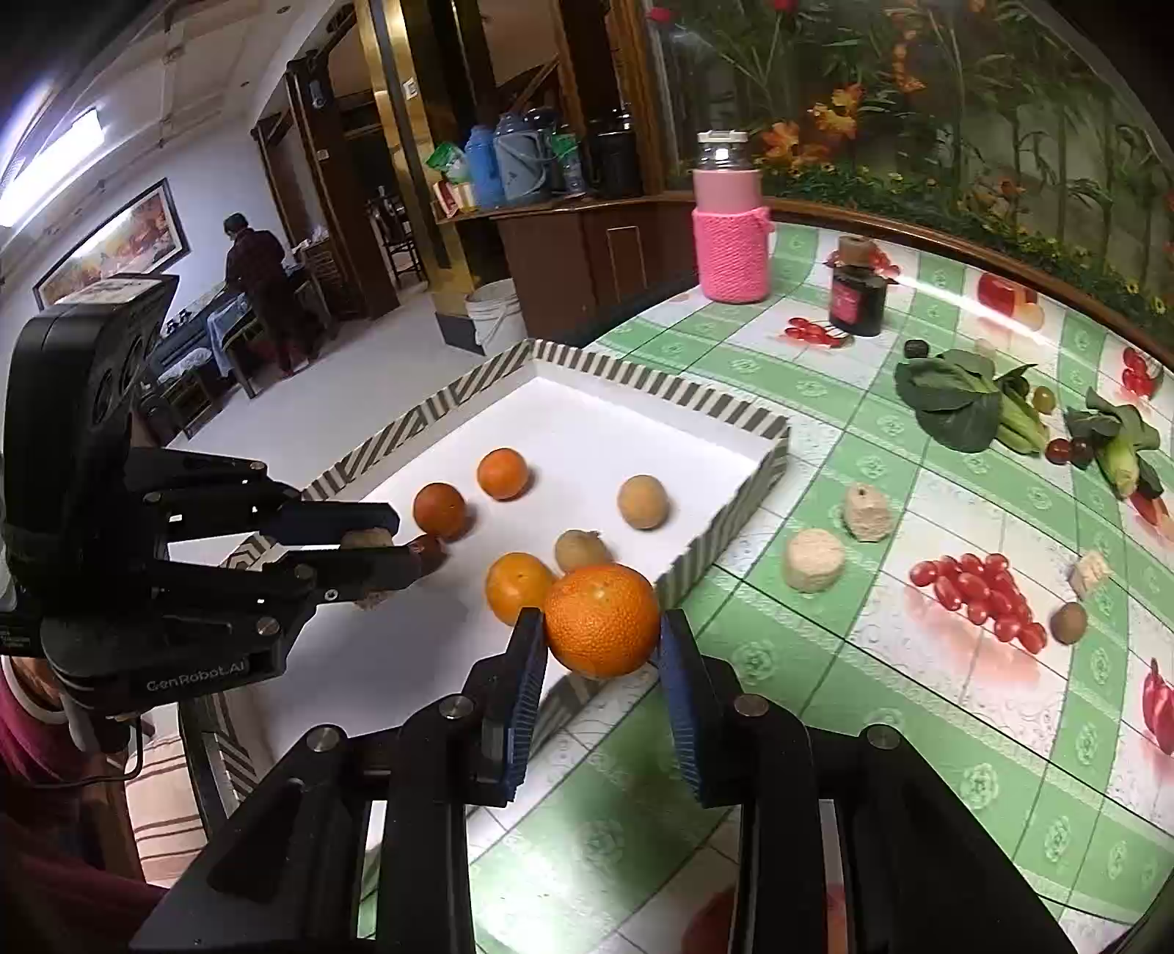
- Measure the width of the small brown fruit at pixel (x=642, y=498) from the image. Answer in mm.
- around 24 mm
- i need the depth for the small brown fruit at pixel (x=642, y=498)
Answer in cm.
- around 22 cm
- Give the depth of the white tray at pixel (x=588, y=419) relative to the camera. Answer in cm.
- around 31 cm
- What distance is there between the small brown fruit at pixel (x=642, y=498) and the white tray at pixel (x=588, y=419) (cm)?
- around 11 cm
